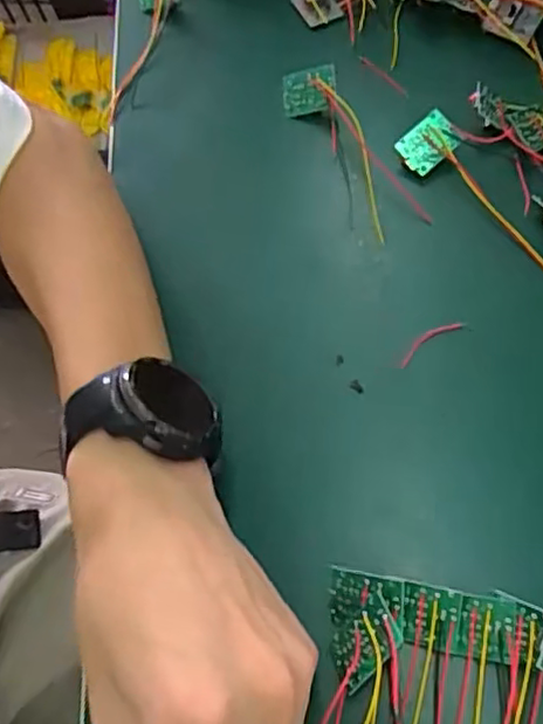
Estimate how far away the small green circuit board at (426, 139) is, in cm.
42.2
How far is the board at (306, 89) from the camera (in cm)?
44.3
